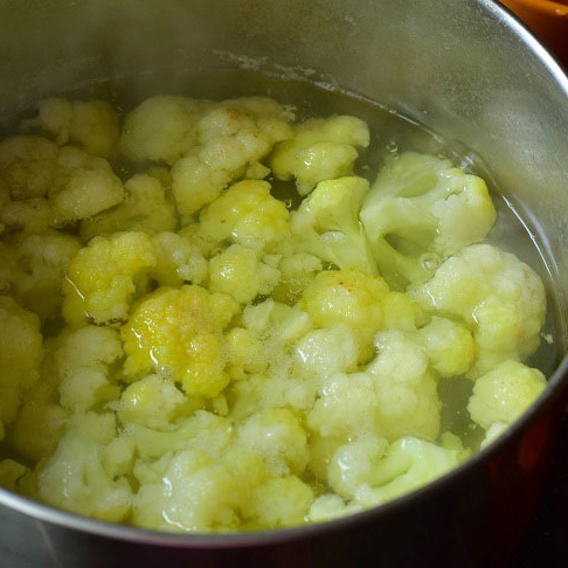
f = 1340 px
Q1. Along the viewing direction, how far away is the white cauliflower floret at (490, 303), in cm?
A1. Roughly 41.0cm

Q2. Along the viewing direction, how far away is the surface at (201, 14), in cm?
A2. Roughly 46.7cm

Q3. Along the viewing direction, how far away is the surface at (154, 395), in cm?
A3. Roughly 38.7cm

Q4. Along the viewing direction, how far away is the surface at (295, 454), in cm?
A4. Roughly 37.5cm

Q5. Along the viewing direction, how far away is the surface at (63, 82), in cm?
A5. Roughly 48.2cm

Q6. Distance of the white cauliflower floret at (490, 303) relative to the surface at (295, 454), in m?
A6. Roughly 0.083m

